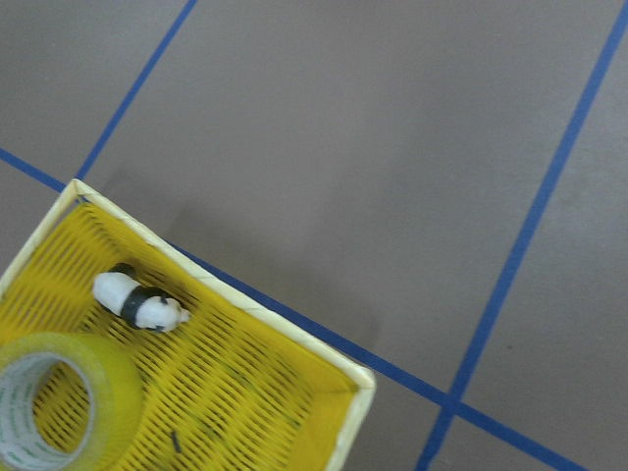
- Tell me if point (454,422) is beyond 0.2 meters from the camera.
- Yes
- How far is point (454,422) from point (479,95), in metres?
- 0.270 meters
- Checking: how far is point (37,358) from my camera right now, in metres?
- 0.344 meters
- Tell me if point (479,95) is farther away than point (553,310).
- Yes
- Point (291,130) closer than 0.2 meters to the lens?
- No
